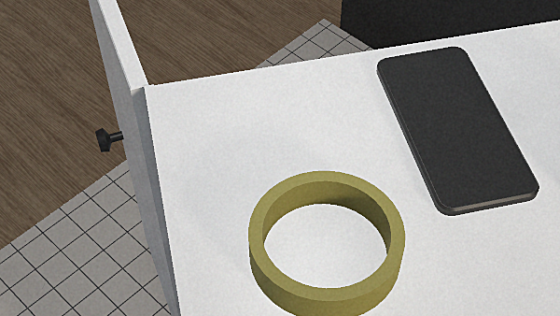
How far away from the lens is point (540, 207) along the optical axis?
0.512 metres

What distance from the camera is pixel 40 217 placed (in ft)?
7.402

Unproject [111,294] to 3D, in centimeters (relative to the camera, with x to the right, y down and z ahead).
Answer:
(-22.2, 18.0, 104.2)

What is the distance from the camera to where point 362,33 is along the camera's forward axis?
143.2 centimetres

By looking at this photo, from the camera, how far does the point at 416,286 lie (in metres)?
0.475

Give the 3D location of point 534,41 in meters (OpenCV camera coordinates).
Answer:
(0.191, -0.087, 0.609)

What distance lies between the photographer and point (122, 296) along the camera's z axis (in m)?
1.040

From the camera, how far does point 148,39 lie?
2.725 meters

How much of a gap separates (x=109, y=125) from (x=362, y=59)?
1970 mm

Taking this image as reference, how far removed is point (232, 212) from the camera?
0.510 metres

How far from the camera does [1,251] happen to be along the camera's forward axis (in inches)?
42.70

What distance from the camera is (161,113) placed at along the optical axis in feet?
1.852

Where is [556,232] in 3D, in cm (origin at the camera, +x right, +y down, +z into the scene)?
(17.2, 4.6, 50.0)
